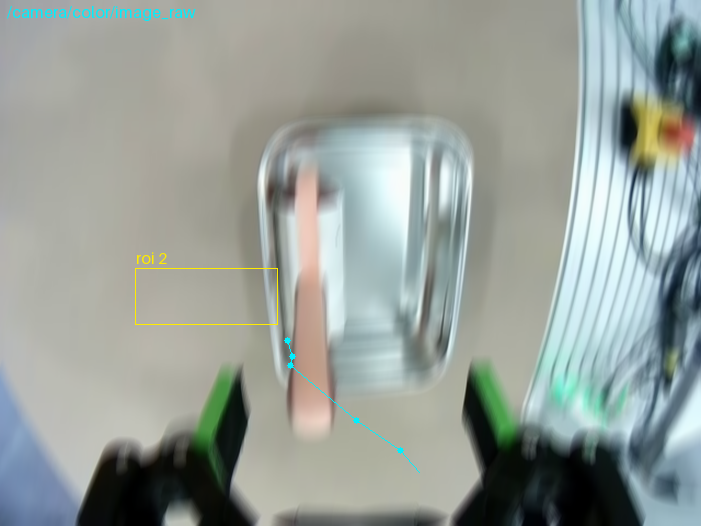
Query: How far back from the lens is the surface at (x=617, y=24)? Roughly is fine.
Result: 37 cm.
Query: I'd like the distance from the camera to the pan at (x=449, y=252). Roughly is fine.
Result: 27 cm.
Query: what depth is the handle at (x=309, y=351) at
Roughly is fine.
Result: 17 cm.
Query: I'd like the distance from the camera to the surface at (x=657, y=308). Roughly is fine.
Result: 55 cm.
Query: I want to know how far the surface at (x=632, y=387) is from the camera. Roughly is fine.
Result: 53 cm.
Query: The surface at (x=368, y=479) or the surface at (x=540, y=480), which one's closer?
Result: The surface at (x=540, y=480).
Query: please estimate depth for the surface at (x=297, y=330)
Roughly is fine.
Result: 18 cm.
